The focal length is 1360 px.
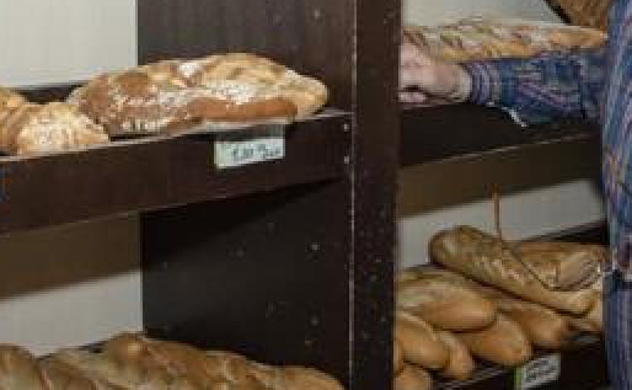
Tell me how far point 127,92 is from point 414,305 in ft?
2.45

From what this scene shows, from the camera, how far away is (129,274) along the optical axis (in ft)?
6.87

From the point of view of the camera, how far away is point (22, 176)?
4.41 ft

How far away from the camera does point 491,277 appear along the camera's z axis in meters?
2.29

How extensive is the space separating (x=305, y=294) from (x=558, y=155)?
1172 millimetres

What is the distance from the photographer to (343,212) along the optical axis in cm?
169

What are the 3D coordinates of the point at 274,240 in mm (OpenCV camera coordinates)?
(-54, 60, 1801)

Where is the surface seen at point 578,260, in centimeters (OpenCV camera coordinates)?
(44, 11, 226)

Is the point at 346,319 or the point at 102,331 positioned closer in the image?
the point at 346,319

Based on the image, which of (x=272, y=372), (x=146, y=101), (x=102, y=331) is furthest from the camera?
(x=102, y=331)

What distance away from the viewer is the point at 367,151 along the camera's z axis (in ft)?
5.49

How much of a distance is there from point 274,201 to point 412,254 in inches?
31.7

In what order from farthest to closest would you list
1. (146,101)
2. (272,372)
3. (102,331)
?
(102,331)
(272,372)
(146,101)

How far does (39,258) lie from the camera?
2.01m

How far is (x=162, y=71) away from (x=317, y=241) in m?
0.31

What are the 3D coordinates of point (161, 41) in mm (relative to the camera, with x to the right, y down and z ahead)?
(-217, -218, 1944)

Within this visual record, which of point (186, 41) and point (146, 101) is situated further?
point (186, 41)

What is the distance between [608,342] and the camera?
1.81 m

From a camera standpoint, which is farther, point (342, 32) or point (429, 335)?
point (429, 335)

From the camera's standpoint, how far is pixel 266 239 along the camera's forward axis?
182 centimetres

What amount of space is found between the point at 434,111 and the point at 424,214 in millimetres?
709

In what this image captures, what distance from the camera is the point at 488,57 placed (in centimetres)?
206

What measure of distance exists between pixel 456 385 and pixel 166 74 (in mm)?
678
